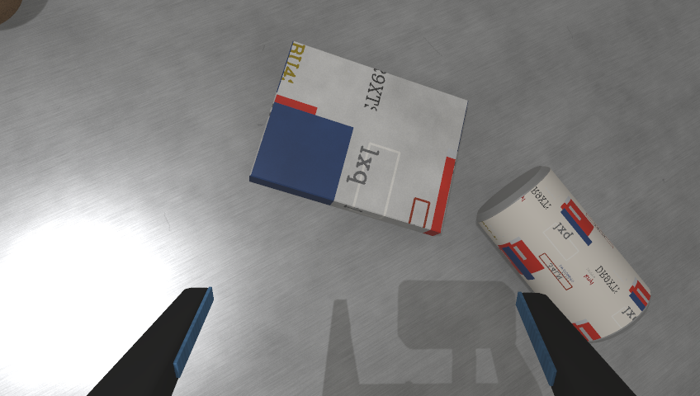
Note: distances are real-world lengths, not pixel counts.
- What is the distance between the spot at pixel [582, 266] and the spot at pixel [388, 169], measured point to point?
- 6 inches.
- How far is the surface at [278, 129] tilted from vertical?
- 90 deg.
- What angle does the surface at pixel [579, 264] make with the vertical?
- 69 deg.
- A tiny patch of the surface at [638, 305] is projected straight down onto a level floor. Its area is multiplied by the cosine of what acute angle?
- 3 deg.
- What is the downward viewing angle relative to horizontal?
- 73 deg.
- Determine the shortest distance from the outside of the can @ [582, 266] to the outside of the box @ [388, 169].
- 1 inch.
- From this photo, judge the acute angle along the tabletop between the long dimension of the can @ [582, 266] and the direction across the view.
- 50 deg.
